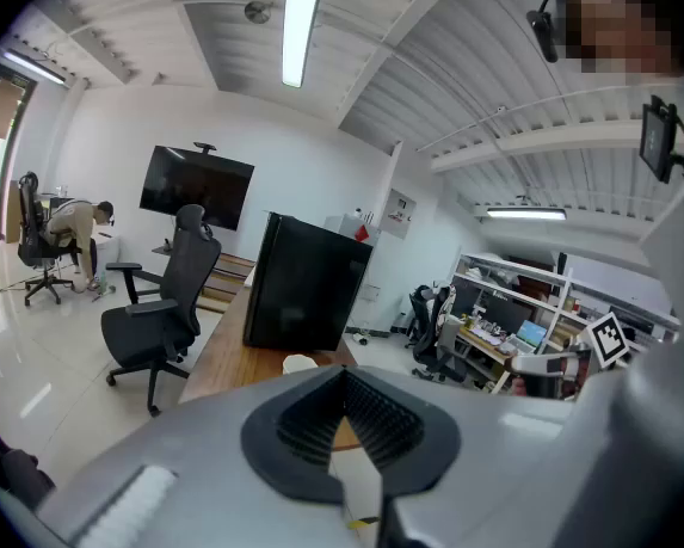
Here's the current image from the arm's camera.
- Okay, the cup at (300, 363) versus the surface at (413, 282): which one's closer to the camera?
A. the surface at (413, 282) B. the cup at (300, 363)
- B. the cup at (300, 363)
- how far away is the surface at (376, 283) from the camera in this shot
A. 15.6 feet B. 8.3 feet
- B. 8.3 feet
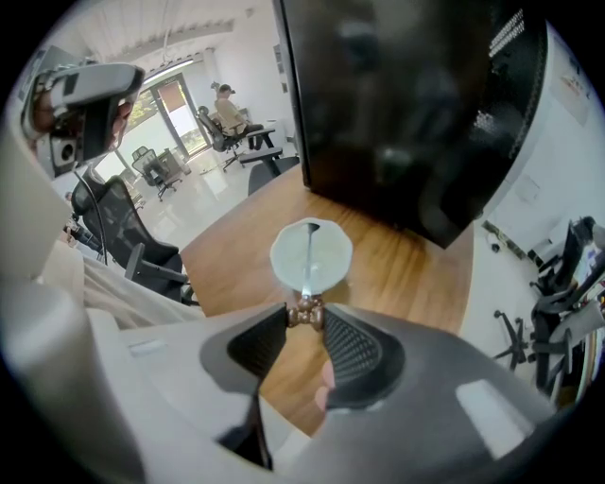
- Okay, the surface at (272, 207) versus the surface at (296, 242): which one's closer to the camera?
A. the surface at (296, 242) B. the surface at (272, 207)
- A. the surface at (296, 242)
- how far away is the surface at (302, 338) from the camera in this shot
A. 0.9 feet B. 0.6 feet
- B. 0.6 feet
